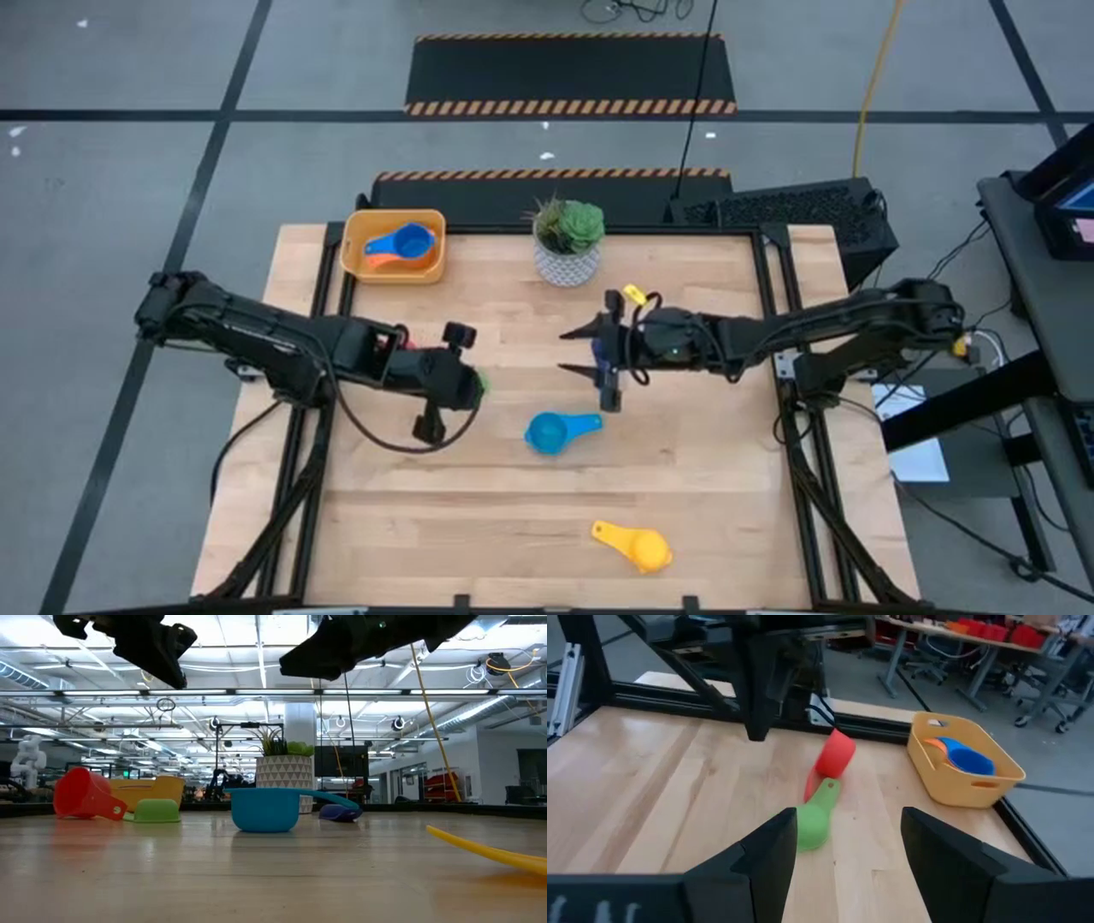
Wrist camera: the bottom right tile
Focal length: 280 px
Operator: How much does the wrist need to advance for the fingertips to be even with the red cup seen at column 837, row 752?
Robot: Still 0.314 meters.
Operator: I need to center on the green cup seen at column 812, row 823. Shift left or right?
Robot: My answer: left.
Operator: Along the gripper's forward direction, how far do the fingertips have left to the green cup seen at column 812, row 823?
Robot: The green cup seen at column 812, row 823 is 0.203 meters ahead.
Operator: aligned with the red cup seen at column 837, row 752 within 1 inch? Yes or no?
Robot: no
